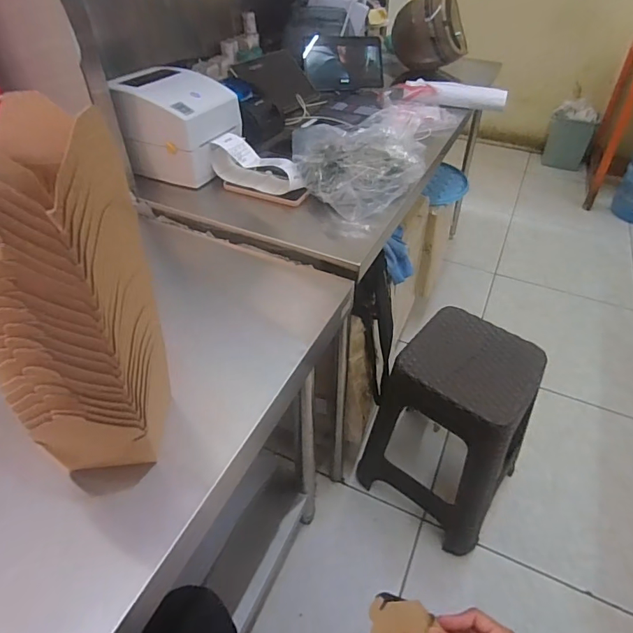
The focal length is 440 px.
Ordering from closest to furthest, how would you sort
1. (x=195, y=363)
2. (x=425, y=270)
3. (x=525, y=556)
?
(x=195, y=363) → (x=525, y=556) → (x=425, y=270)

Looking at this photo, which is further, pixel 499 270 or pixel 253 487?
pixel 499 270

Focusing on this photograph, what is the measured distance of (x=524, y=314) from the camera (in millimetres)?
1822

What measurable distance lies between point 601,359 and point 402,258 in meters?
1.10

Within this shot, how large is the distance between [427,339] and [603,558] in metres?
0.76

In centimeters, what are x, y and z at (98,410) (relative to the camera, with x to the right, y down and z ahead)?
(-18.1, 7.6, 38.7)

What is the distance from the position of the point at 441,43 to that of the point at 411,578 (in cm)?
159.3

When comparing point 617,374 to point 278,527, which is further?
point 617,374

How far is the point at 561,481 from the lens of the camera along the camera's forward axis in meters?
1.28

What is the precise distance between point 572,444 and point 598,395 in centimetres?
32.9

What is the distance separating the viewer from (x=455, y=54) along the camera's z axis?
1460mm

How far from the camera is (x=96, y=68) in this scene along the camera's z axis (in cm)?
71.6

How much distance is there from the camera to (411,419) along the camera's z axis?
140.5cm

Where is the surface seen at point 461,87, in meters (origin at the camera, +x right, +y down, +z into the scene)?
(0.423, -0.669, 1.215)

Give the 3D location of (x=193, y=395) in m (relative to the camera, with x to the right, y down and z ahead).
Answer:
(-0.153, 0.097, 0.578)

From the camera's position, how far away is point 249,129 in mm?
993

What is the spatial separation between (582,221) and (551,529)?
5.827ft

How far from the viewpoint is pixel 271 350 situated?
62.3 cm

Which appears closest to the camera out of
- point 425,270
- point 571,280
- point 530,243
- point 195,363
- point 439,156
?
point 195,363

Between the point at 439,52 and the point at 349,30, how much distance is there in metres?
0.32

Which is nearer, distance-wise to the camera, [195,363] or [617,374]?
[195,363]

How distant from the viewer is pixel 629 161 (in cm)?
222.0

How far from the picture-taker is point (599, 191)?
2.33 metres
